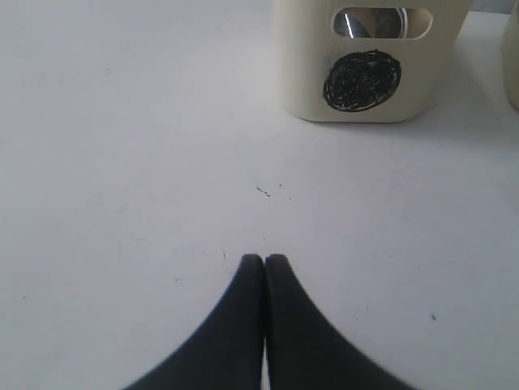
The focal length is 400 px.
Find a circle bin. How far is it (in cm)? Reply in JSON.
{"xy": [435, 71], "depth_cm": 35.4}
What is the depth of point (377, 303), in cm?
25.0
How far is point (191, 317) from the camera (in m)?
0.237
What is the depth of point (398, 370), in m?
0.220
